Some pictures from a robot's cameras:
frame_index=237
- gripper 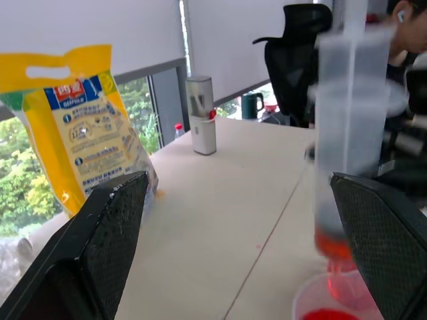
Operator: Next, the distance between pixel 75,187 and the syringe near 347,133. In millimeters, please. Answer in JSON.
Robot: {"value_mm": 332}
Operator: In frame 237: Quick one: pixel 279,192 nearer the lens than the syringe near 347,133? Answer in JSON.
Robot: {"value": false}
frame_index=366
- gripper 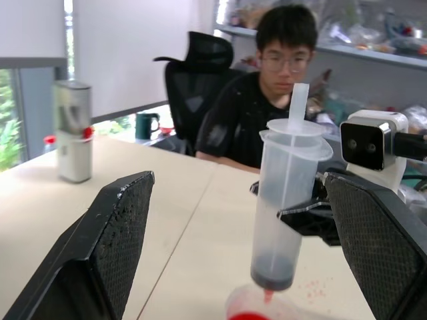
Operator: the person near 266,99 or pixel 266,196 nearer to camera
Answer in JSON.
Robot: {"value": "pixel 266,196"}
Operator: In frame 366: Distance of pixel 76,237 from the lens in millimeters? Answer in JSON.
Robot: {"value_mm": 63}
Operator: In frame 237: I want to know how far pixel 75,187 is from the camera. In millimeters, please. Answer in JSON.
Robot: {"value_mm": 354}
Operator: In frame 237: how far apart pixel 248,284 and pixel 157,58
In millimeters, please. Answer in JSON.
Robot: {"value_mm": 865}
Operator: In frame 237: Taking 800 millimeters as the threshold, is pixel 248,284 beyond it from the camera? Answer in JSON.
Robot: {"value": false}
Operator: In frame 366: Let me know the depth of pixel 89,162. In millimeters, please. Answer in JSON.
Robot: {"value_mm": 542}
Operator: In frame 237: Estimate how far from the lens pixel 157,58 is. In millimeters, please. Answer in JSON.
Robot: {"value_mm": 971}
